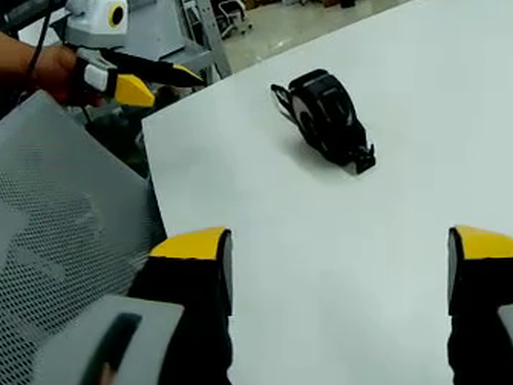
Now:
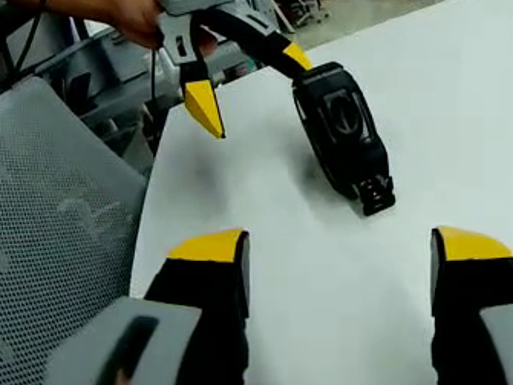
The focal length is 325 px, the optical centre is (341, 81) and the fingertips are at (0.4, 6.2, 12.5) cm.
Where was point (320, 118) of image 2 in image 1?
[321, 109]
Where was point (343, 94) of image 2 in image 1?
[336, 90]
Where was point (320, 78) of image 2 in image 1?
[317, 81]
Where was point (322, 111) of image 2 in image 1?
[321, 103]
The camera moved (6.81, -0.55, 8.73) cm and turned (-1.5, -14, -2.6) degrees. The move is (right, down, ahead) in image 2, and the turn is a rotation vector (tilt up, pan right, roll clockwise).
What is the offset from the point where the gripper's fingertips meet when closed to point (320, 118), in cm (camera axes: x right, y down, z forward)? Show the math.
In image 1: (321, 109)
Lens distortion: small
Corrected for the turn = (321, 109) rotated by (1.5, 14, 2.6) degrees = (400, 102)
Shift in x = 400 − 320 = 80 px
Pixels from centre = 400 − 341 = 59 px
Depth = (focal length × move right − pixels from centre × move ahead) / shift = (325 × 6.81 − 59 × 8.73) / 80 = (2213.25 − 515.07) / 80 = 1698.18 / 80 = 21.2 cm
Right of the camera = (x − centre x) × depth / focal length = (320 − 341) × 21.2 / 325 = -1.4 cm
Down from the camera = (y − centre y) × depth / focal length = (118 − 81) × 21.2 / 325 = 2.4 cm
Offset = (right, down, depth) − fingertips = (-1.4, 2.4, 21.2) − (0.4, 6.2, 12.5) = (-1.8, -3.8, 8.7) cm
If I closed now, would that point be between the fingertips? no
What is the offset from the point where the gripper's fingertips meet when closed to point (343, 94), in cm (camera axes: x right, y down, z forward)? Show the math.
In image 1: (336, 90)
Lens distortion: small
Corrected for the turn = (336, 90) rotated by (1.5, 14, 2.6) degrees = (416, 83)
Shift in x = 416 − 343 = 73 px
Pixels from centre = 416 − 341 = 75 px
Depth = (focal length × move right − pixels from centre × move ahead) / shift = (325 × 6.81 − 75 × 8.73) / 73 = (2213.25 − 654.75) / 73 = 1558.5 / 73 = 21.3 cm
Right of the camera = (x − centre x) × depth / focal length = (343 − 341) × 21.3 / 325 = 0.1 cm
Down from the camera = (y − centre y) × depth / focal length = (94 − 81) × 21.3 / 325 = 0.9 cm
Offset = (right, down, depth) − fingertips = (0.1, 0.9, 21.3) − (0.4, 6.2, 12.5) = (-0.3, -5.3, 8.8) cm
If I closed now, would that point be between the fingertips? no
